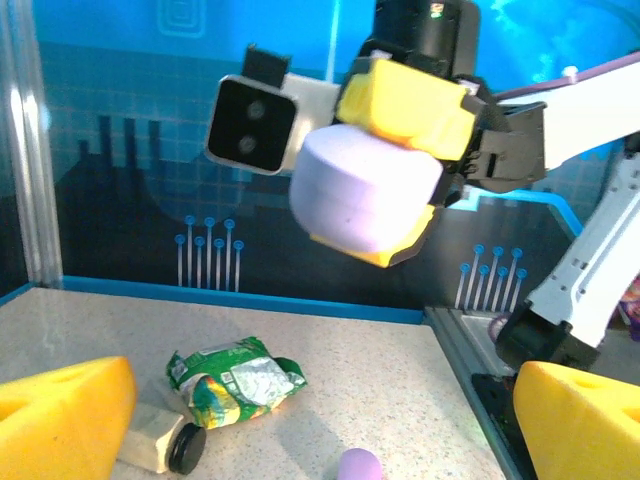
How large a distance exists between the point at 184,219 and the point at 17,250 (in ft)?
0.969

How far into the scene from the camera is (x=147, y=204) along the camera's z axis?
0.708 m

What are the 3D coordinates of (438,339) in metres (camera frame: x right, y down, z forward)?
(0.200, 0.169, 0.656)

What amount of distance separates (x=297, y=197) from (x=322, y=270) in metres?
0.633

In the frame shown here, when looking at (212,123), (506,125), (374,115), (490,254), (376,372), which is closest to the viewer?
(374,115)

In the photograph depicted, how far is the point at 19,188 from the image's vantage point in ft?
2.181

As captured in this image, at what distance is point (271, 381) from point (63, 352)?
0.963 feet

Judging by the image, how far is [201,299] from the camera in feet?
2.444

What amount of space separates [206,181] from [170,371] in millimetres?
357

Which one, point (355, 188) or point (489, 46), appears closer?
point (355, 188)

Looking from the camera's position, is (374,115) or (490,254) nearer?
(374,115)

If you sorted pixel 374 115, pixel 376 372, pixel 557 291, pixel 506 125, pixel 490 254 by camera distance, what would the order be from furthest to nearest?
1. pixel 490 254
2. pixel 376 372
3. pixel 557 291
4. pixel 506 125
5. pixel 374 115

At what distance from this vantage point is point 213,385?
1.432 ft

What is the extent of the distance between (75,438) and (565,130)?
0.346 metres

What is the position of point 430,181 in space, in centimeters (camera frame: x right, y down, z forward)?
(3.1, -1.6, 11.1)

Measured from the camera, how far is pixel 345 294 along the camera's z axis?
753mm

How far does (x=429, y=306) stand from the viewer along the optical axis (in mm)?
754

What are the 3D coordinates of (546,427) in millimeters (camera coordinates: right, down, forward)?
(46, 38, 78)

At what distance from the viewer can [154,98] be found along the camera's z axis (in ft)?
2.143

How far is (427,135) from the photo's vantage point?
0.122 metres

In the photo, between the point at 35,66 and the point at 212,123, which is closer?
the point at 212,123

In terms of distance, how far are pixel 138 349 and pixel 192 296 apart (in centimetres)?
20.9

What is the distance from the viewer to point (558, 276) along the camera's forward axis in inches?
15.80
